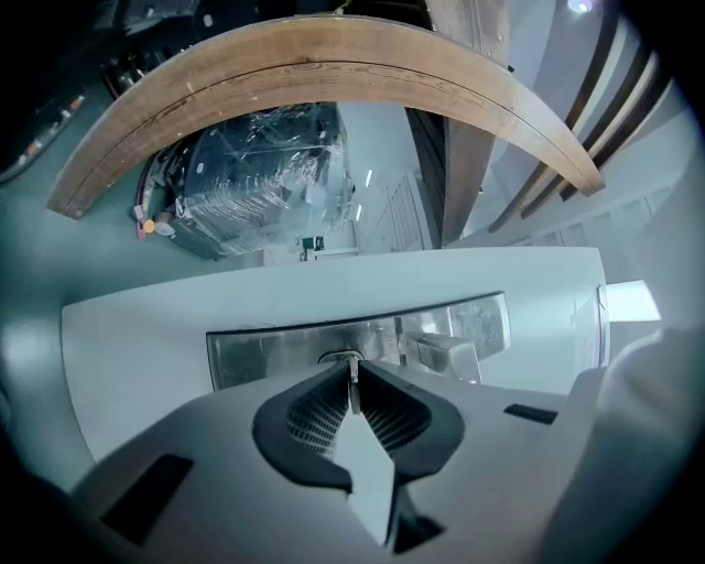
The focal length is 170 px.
Could you check which is nearer to the camera, point column 416, row 219 or the long brushed-steel lock plate @ column 266, row 351?
(A) point column 416, row 219 (B) the long brushed-steel lock plate @ column 266, row 351
(B)
Could you check which is nearer to the camera, point column 327, row 320 or point column 291, row 156?
(A) point column 291, row 156 (B) point column 327, row 320
(B)
Could you check which is nearer to the camera, point column 359, row 214 or point column 380, row 334?
(A) point column 359, row 214 (B) point column 380, row 334
(B)
